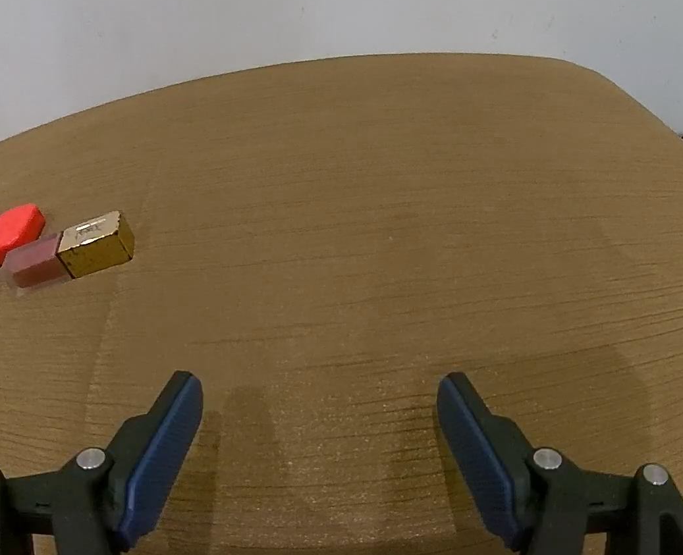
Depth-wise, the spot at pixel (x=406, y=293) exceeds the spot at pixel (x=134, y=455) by 9.3 cm.
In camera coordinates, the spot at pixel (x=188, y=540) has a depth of 10.2 cm.
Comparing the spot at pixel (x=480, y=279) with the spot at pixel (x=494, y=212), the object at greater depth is the spot at pixel (x=494, y=212).
